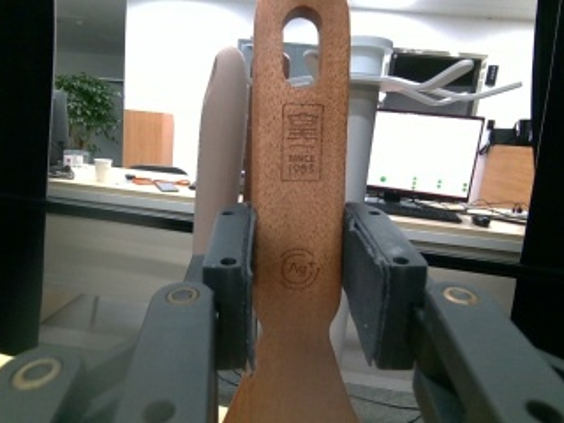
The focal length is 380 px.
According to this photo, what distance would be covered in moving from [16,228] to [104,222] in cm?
36.7

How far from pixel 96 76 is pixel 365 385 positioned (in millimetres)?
4477

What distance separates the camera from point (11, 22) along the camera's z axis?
1.119 meters

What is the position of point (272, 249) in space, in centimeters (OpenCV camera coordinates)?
(-0.3, 0.9, 9.4)

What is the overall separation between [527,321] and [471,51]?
3.764m

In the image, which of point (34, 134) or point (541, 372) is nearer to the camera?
point (541, 372)

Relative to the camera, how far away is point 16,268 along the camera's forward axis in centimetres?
125.7

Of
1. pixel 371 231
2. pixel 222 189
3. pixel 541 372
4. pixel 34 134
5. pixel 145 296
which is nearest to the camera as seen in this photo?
pixel 541 372

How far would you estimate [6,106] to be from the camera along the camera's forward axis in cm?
116.2

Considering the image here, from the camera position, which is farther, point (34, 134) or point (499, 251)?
point (499, 251)

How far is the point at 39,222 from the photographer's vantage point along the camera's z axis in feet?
4.003

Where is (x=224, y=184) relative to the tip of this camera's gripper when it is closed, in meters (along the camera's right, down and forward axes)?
(-0.025, -0.017, 0.034)

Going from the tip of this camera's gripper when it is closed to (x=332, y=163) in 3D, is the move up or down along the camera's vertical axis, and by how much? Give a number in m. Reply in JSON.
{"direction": "up", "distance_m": 0.018}

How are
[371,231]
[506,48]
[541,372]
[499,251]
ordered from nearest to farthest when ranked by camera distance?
[541,372], [371,231], [499,251], [506,48]

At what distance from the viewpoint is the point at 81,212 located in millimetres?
1180

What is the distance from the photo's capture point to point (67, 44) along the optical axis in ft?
14.443

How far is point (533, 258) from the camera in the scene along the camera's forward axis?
1.054 metres

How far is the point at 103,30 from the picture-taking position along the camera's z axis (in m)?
4.345

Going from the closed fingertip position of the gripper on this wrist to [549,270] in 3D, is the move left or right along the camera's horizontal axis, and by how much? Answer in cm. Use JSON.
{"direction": "right", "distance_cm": 70.2}

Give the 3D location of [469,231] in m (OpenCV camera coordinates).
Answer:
(0.671, 0.073, 1.406)

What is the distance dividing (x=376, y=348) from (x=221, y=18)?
4.708 metres

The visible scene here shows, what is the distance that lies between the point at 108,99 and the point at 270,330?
4.741m

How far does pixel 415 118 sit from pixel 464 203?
1.640 feet

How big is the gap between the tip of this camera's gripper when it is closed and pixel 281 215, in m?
0.021

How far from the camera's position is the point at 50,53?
3.721ft

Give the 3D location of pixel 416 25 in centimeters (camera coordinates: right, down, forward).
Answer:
(139.6, -193.5, 402.9)
